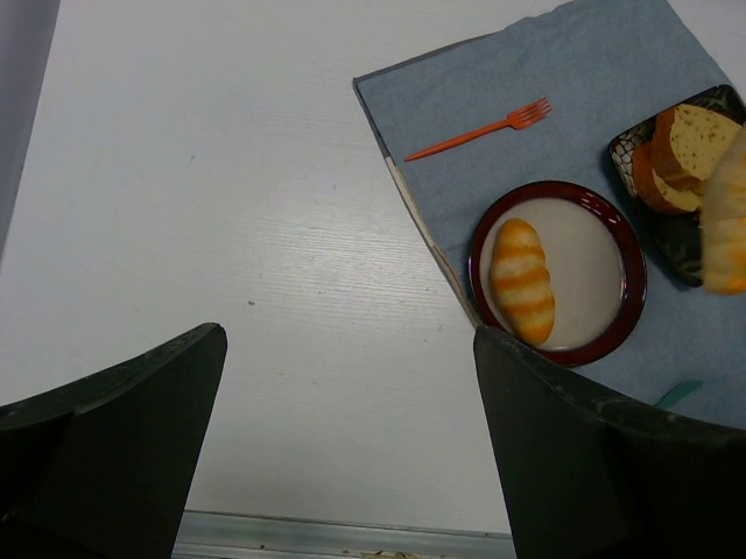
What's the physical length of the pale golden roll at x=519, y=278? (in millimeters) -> That's around 133 millimeters.
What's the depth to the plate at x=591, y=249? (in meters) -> Maybe 0.514 meters.
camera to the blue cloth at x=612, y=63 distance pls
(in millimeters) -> Its depth is about 552 millimeters.
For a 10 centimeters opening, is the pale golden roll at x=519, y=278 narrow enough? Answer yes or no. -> Yes
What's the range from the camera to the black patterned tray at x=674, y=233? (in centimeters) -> Depth: 52.0 centimeters.
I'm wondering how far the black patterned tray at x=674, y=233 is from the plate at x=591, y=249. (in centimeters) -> Roughly 10.2 centimeters.
